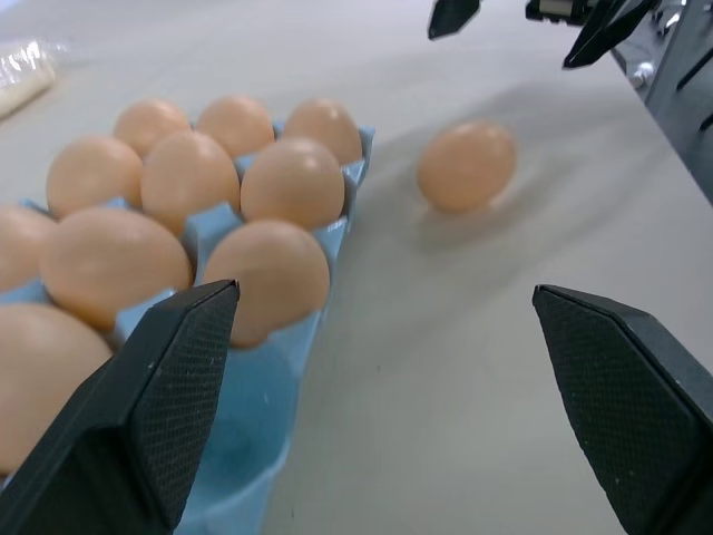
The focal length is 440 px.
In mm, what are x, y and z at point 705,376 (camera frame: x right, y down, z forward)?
(50, 15, 62)

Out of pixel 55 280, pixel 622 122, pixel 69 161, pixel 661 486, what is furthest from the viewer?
pixel 622 122

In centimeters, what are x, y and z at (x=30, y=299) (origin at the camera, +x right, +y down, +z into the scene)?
(-10.4, 1.0, 13.9)

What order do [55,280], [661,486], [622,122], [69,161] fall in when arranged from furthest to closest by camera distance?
[622,122] > [69,161] > [55,280] > [661,486]

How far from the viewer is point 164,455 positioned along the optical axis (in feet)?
0.211

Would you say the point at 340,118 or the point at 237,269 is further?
the point at 340,118

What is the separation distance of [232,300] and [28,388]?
0.201 feet

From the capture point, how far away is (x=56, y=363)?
0.115 metres

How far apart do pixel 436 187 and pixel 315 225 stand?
0.218ft

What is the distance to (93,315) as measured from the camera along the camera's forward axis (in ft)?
0.452

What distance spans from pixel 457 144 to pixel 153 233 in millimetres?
134

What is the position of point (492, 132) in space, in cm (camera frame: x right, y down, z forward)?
(6.2, -6.2, 19.9)

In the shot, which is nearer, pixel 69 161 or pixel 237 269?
pixel 237 269

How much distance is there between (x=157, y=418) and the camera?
0.062 metres

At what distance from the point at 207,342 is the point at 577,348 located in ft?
0.233

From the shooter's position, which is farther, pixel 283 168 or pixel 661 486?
pixel 283 168

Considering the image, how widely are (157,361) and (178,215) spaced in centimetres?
12.9

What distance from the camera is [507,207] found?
22.2 centimetres

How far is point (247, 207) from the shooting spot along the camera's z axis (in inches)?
7.00

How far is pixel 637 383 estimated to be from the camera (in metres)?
0.067

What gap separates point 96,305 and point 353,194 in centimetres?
11.1

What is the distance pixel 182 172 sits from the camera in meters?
0.181

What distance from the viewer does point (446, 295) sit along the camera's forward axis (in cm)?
18.5
